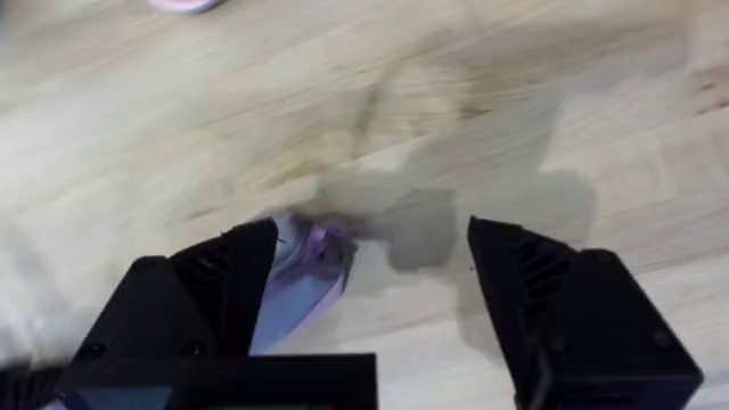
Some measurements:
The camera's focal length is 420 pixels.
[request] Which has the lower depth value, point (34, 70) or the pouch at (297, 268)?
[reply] pouch at (297, 268)
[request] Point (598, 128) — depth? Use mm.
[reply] 273
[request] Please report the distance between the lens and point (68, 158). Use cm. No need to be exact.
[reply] 35
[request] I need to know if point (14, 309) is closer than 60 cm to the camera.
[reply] Yes.
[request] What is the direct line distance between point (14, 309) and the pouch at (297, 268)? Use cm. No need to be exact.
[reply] 31
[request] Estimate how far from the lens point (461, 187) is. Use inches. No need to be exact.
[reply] 12
